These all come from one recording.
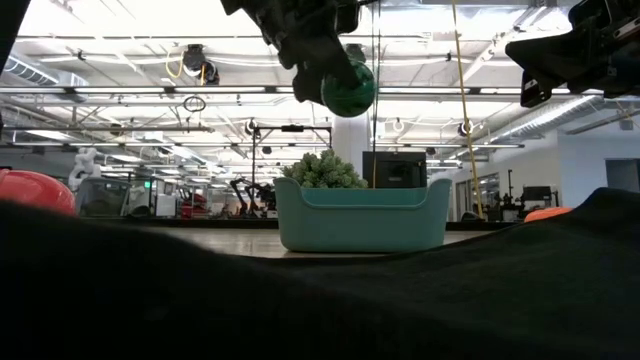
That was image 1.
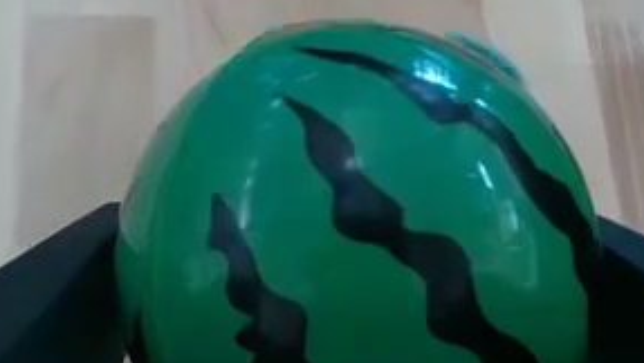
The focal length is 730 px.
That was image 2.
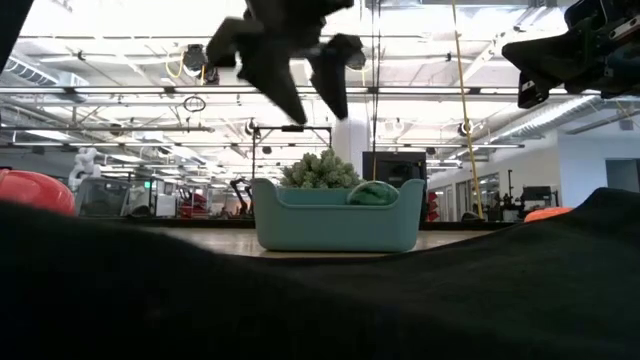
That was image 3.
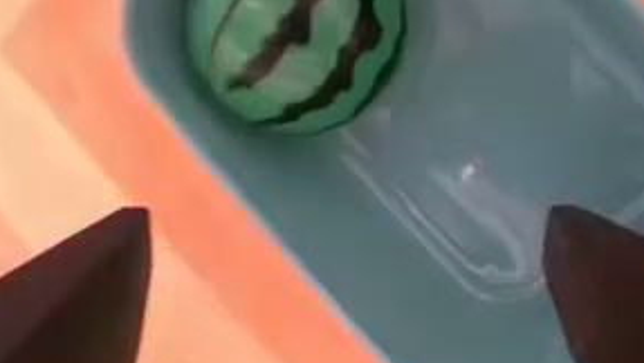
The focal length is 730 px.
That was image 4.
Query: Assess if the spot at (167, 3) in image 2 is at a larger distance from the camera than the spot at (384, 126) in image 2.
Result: Yes.
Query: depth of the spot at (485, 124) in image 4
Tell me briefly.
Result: About 0.214 meters.
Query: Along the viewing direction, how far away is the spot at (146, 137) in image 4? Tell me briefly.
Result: About 0.249 meters from the camera.
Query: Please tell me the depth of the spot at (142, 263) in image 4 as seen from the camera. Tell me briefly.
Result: Depth: 0.101 meters.
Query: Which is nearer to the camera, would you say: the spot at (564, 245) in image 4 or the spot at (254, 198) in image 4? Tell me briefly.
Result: The spot at (564, 245) in image 4 is the nearer one.
